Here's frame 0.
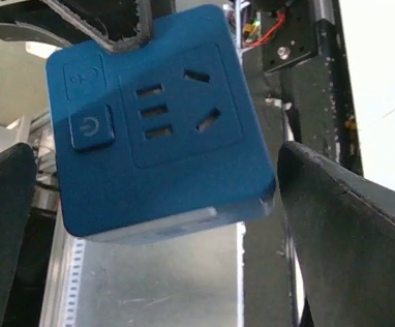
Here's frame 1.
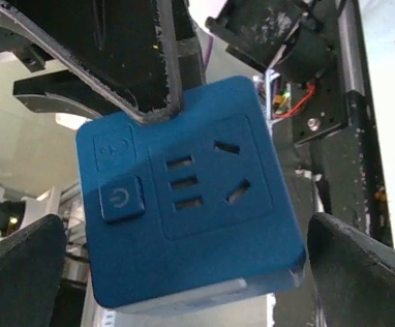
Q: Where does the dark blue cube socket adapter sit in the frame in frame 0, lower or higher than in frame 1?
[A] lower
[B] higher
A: [B]
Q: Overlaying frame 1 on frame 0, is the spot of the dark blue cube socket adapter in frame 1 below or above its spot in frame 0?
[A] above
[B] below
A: [B]
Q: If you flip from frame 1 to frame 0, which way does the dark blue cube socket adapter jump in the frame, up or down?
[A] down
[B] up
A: [B]
